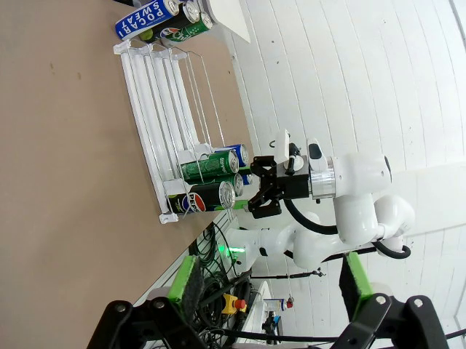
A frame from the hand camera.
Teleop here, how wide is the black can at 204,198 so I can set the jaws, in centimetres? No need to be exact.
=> Approximately 5 centimetres
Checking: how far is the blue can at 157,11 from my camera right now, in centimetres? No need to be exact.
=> Approximately 41 centimetres
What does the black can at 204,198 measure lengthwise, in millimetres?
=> Approximately 134 millimetres
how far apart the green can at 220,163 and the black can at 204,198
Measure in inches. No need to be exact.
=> Approximately 3 inches
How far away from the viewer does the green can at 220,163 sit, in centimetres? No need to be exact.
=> Approximately 54 centimetres
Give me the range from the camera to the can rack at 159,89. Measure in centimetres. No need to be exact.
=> Approximately 57 centimetres
